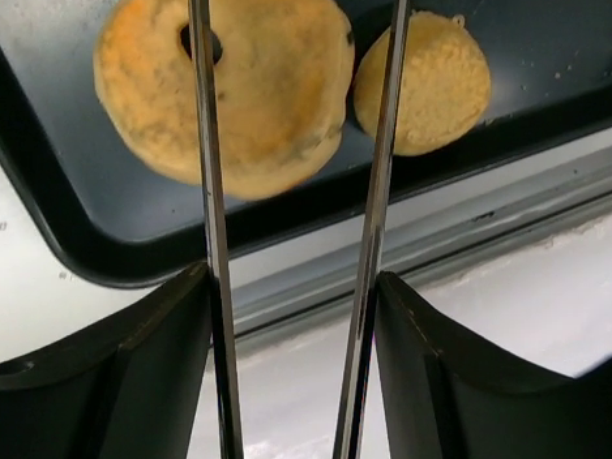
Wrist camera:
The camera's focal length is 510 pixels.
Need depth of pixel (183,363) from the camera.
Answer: 0.118 m
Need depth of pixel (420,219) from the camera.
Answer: 0.305 m
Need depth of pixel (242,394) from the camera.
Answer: 0.328 m
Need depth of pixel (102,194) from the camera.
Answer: 0.260 m
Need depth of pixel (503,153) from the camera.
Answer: 0.275 m
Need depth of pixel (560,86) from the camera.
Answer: 0.282 m
